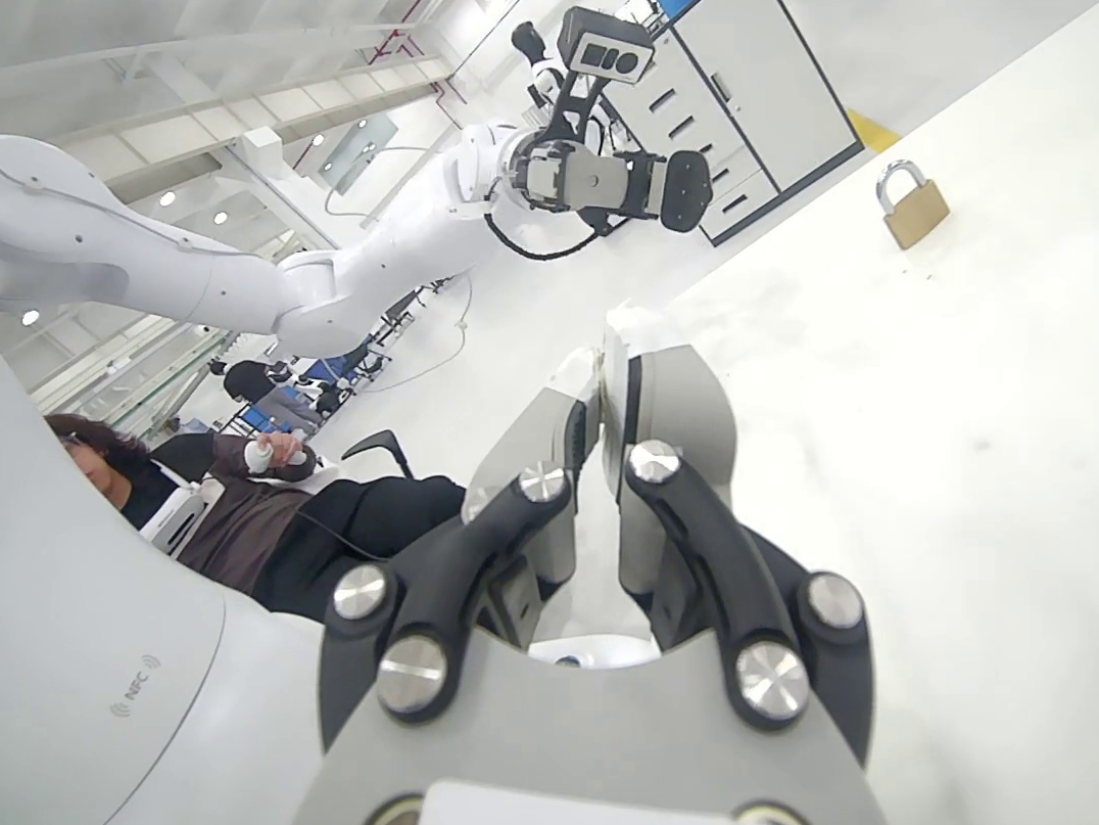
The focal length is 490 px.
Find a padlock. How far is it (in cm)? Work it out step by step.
Pixel: (921, 211)
Edge pixels: (885, 214), (936, 185)
Span in pixels = sqrt((936 - 885)^2 + (214 - 185)^2) = 59 px
Physical span ≈ 4.2 cm
Distance = focal length * physical span / span in pixels = 490 * 4.2 / 59 = 34.9 cm
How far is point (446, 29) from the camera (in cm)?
574.0
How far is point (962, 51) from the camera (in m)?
2.069
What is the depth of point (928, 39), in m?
2.398
